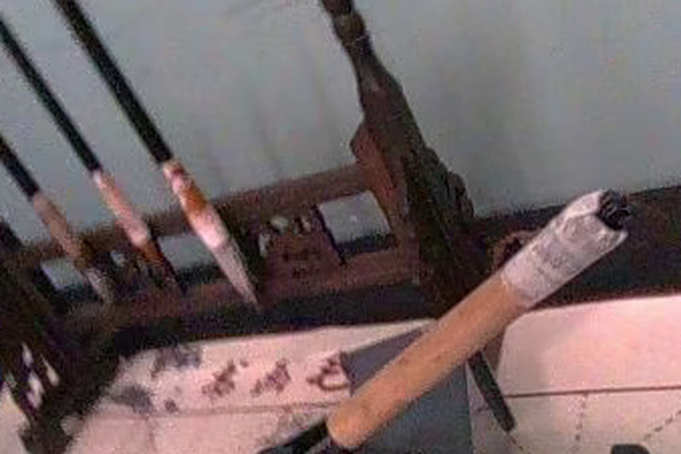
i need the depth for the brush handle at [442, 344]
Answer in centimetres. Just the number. 21.9
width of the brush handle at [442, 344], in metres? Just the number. 0.014
